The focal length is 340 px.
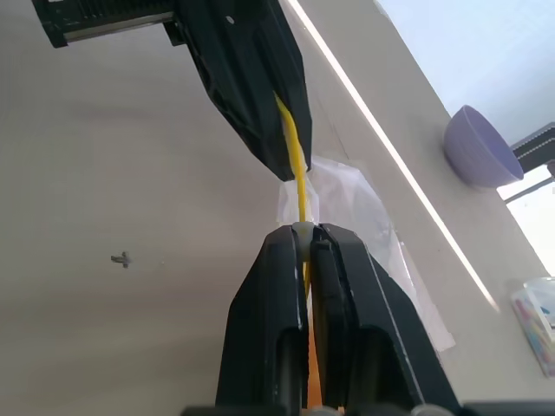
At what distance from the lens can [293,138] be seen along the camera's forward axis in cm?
12.4

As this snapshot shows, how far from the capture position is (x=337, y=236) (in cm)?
8.4

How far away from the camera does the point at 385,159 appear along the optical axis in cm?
38.2

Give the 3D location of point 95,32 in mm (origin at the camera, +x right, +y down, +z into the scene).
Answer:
(-64, -63, 120)

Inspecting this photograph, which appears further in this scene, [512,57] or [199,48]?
[512,57]

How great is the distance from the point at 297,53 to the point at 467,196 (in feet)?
1.435

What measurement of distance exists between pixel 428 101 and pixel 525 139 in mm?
278

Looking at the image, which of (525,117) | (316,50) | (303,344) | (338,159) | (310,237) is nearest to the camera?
(303,344)

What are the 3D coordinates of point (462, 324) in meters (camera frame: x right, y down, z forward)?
(0.170, 0.106, 0.306)

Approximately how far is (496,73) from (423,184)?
512mm

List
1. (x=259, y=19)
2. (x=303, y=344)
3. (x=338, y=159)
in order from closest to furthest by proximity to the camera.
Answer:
(x=303, y=344) → (x=259, y=19) → (x=338, y=159)

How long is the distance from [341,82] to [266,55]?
32.1 centimetres

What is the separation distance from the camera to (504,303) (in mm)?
376

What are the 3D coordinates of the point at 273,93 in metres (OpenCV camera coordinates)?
(0.000, -0.042, 0.123)

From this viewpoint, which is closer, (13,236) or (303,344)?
(303,344)

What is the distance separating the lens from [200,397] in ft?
0.487

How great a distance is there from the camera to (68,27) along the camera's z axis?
4.54 inches

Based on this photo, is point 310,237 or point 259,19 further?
point 259,19

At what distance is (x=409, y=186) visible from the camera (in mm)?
382

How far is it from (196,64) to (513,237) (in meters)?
0.547

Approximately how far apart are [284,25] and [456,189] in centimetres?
42.3

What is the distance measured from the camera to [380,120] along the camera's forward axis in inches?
16.74

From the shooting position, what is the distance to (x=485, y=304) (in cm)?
35.1
